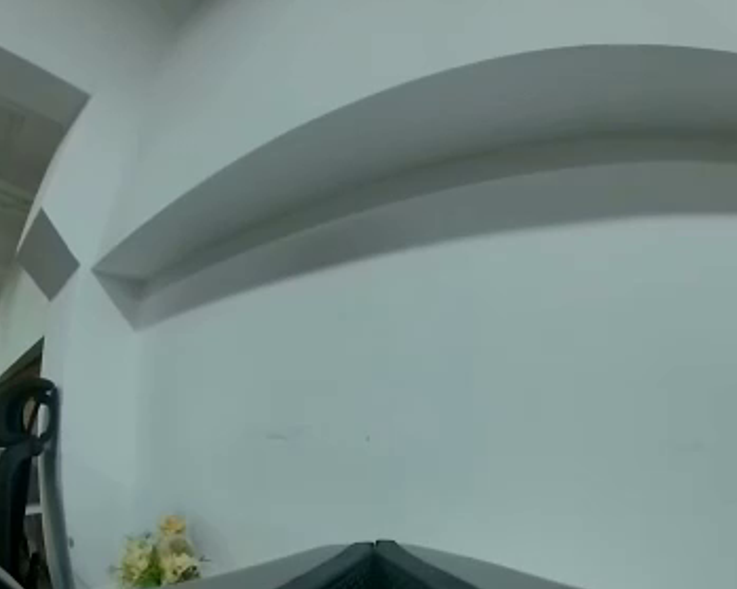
Find the real distance, not the image one, between the spot at pixel <260, 452> and the spot at pixel <556, 476>.
Answer:
Best guess: 18.3 inches.
Find the real distance, not the image one, between the spot at pixel <176, 402> and the spot at pixel <203, 275>.
Answer:
Best guess: 11.8 inches.
Find the real distance, not the image one, between the spot at pixel <575, 243> and the spot at pixel <334, 326>.
Answer:
Best guess: 14.5 inches.
How far does the spot at pixel <81, 476> lie from the point of view of this shot?
Answer:
Somewhere near 21.9 inches.
